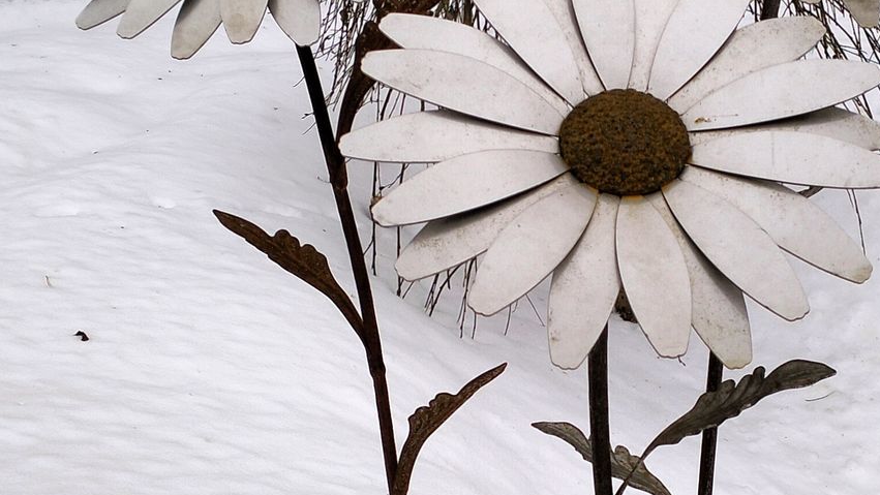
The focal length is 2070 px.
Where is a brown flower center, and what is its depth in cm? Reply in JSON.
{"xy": [624, 143], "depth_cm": 190.4}
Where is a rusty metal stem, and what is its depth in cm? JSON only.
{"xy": [384, 411], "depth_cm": 245.2}
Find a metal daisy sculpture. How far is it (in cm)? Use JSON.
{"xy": [648, 220], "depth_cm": 187.8}
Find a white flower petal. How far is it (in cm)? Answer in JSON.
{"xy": [794, 158], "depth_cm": 192.7}
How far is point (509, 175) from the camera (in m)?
1.878
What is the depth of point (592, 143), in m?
1.904
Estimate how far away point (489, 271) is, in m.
1.817
